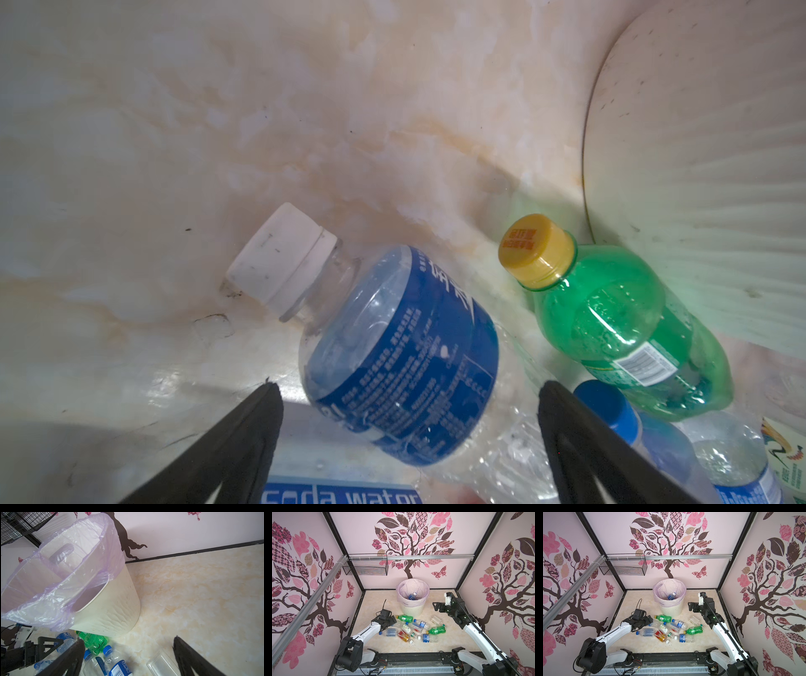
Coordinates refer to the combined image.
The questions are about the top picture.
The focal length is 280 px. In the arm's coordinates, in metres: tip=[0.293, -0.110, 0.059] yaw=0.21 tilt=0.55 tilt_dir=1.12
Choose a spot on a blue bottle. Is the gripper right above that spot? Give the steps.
Blue bottle: at (401, 349)
Spot straight below the gripper: (404, 402)
Offset right in the image ≈ -0.006 m
Offset up in the image ≈ 0.022 m
Image right, in the arm's axes = (cos(yaw), sin(yaw)) = (cos(0.21), sin(0.21)) = (0.978, 0.208)
Image up, in the arm's axes = (-sin(yaw), cos(yaw)) = (-0.208, 0.978)
Move = offset right × image right + offset up × image up = -0.006 × (0.978, 0.208) + 0.022 × (-0.208, 0.978) = (-0.010, 0.020) m
Target = tip + move = (0.293, -0.110) + (-0.010, 0.020) = (0.283, -0.090) m
Distance to move = √((-0.010)² + 0.020²) = 0.022 m
Lined up (within 0.02 m)? 0.022 ≥ 0.02, so no
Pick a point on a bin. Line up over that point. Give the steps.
Bin: at (698, 175)
Spot straight below the gripper: (404, 402)
Offset right in the image ≈ 0.140 m
Offset up in the image ≈ 0.076 m
Image right, in the arm's axes = (cos(yaw), sin(yaw)) = (cos(0.21), sin(0.21)) = (0.978, 0.208)
Image up, in the arm's axes = (-sin(yaw), cos(yaw)) = (-0.208, 0.978)
Move = offset right × image right + offset up × image up = 0.140 × (0.978, 0.208) + 0.076 × (-0.208, 0.978) = (0.121, 0.103) m
Target = tip + move = (0.293, -0.110) + (0.121, 0.103) = (0.414, -0.007) m
Distance to move = √(0.121² + 0.103²) = 0.159 m
Already lined up (within 0.02 m)? 0.159 ≥ 0.02, so no
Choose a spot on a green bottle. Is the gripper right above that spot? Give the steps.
Green bottle: at (619, 322)
Spot straight below the gripper: (404, 402)
Offset right in the image ≈ 0.101 m
Offset up in the image ≈ 0.014 m
Image right, in the arm's axes = (cos(yaw), sin(yaw)) = (cos(0.21), sin(0.21)) = (0.978, 0.208)
Image up, in the arm's axes = (-sin(yaw), cos(yaw)) = (-0.208, 0.978)
Move = offset right × image right + offset up × image up = 0.101 × (0.978, 0.208) + 0.014 × (-0.208, 0.978) = (0.096, 0.035) m
Target = tip + move = (0.293, -0.110) + (0.096, 0.035) = (0.389, -0.075) m
Distance to move = √(0.096² + 0.035²) = 0.102 m
Lined up (within 0.02 m)? 0.102 ≥ 0.02, so no
